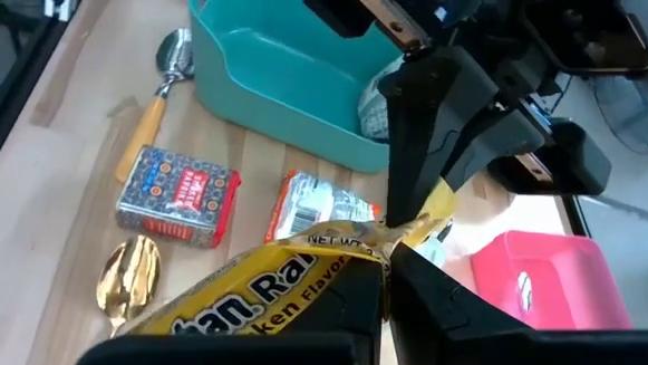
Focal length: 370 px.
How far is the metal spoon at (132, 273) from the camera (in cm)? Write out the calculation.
Physical size ~ 6.6 cm
Edge pixels: (109, 320), (150, 239)
Size in pixels = sqrt((150 - 109)**2 + (320 - 239)**2) = 91 px
Depth = focal length * physical size / size in pixels = 370 * 6.6 / 91 = 26.8 cm
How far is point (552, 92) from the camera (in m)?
0.18
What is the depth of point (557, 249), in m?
0.51
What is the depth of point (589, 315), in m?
0.51
